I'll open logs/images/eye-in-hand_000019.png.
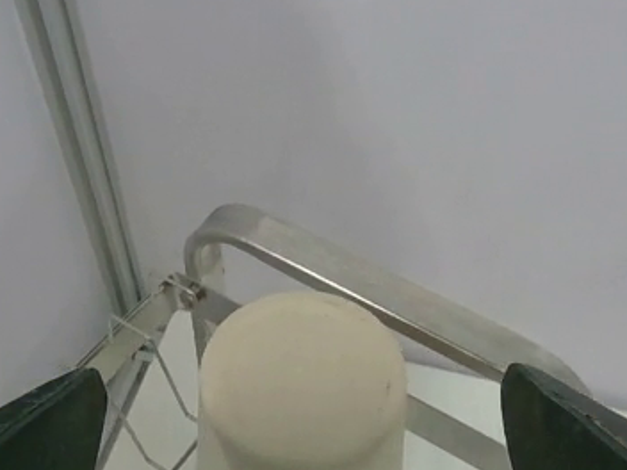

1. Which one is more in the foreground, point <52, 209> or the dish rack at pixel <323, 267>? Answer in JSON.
{"value": "dish rack at pixel <323, 267>"}
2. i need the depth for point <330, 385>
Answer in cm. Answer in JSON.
{"value_cm": 19.9}
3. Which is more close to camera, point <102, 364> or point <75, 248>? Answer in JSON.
{"value": "point <102, 364>"}
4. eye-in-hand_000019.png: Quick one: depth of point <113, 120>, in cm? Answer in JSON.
{"value_cm": 60.1}
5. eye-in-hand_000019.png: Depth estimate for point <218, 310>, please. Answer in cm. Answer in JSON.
{"value_cm": 35.1}
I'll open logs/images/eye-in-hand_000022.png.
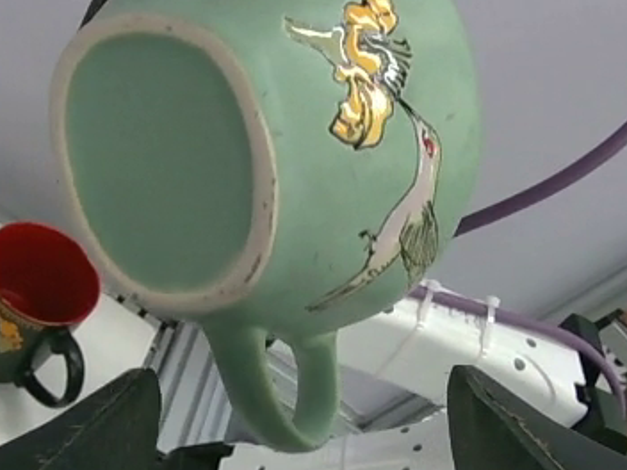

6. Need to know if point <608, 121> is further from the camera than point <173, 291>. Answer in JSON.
{"value": true}
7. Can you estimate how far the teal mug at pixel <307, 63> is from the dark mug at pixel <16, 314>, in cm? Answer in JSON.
{"value_cm": 49.4}
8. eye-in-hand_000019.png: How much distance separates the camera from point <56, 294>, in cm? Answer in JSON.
{"value_cm": 63.0}
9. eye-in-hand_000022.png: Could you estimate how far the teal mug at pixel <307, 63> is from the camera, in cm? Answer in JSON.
{"value_cm": 11.8}
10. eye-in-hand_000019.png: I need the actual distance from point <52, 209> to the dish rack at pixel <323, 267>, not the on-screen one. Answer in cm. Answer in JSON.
{"value_cm": 38.2}
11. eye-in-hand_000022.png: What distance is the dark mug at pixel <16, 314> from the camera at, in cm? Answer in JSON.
{"value_cm": 54.3}
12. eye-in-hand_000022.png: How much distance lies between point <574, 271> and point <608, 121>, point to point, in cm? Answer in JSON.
{"value_cm": 17.9}
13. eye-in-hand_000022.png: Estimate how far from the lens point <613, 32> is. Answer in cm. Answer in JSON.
{"value_cm": 62.2}
